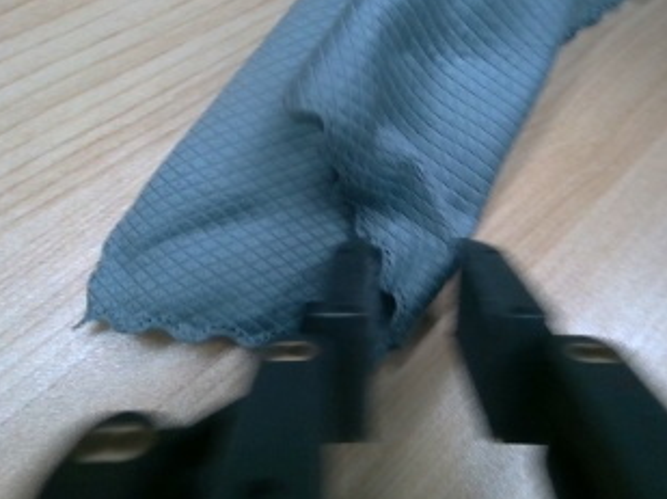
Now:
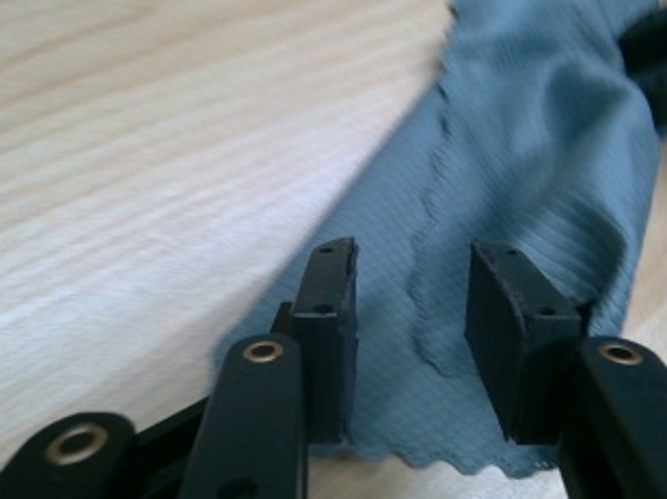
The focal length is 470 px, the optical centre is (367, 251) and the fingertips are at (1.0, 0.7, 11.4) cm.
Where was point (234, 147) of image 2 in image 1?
[132, 79]
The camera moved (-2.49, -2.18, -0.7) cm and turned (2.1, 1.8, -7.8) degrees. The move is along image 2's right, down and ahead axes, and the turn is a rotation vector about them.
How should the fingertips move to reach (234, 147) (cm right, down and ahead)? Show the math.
Match in image 1: (132, 79)
Lens distortion: small
Without the rotation = (132, 79) rotated by (-2.1, -1.8, 7.8) degrees = (141, 65)
Parallax in x = 141 - 234 = -93 px
Pixels from centre = 141 - 367 = -226 px
Depth = (focal length × move right - pixels from centre × move ahead) / parallax = (470 × (-2.49) - (-226) × (-0.7)) / (-93) = (-1170.3 - 158.2) / (-93) = -1328.5 / (-93) = 14.3 cm
Right of the camera = (x - centre x) × depth / focal length = (234 - 367) × 14.3 / 470 = -4.0 cm
Down from the camera = (y - centre y) × depth / focal length = (147 - 251) × 14.3 / 470 = -3.2 cm
Offset = (right, down, depth) - fingertips = (-4.0, -3.2, 14.3) - (1.0, 0.7, 11.4) = (-5.0, -3.9, 2.9) cm
Between the fingers? no
